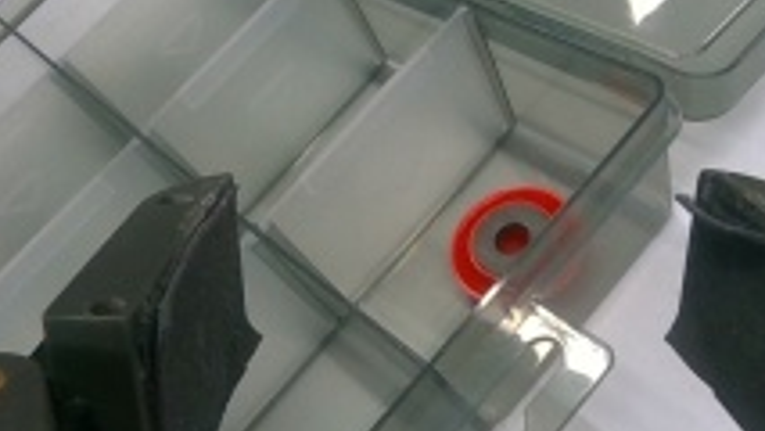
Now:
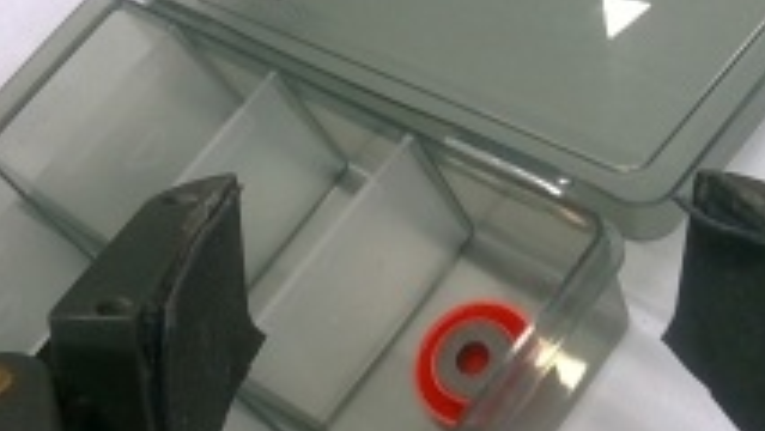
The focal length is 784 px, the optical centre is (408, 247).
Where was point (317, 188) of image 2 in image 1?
[352, 82]
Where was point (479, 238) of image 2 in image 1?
[521, 127]
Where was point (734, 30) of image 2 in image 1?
out of view
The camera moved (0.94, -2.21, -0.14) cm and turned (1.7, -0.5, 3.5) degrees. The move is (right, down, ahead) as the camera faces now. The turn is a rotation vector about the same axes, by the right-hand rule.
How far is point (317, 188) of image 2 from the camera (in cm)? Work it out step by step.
In image 1: (352, 82)
Lens distortion: small
Corrected for the turn = (352, 82) rotated by (-1.7, 0.5, -3.5) degrees = (350, 110)
Shift in y = 110 - 188 = -78 px
Pixels from centre = 110 - 247 = -137 px
Depth = (focal length * move down - pixels from centre * move ahead) / shift = (784 * (-2.21) - (-137) * (-0.14)) / (-78) = (-1732.64 - 19.18) / (-78) = -1751.82 / (-78) = 22.5 cm
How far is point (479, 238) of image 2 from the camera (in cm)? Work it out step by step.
In image 1: (521, 127)
Lens distortion: small
Corrected for the turn = (521, 127) rotated by (-1.7, 0.5, -3.5) degrees = (521, 144)
Shift in y = 144 - 238 = -94 px
Pixels from centre = 144 - 247 = -103 px
Depth = (focal length * move down - pixels from centre * move ahead) / shift = (784 * (-2.21) - (-103) * (-0.14)) / (-94) = (-1732.64 - 14.42) / (-94) = -1747.06 / (-94) = 18.6 cm
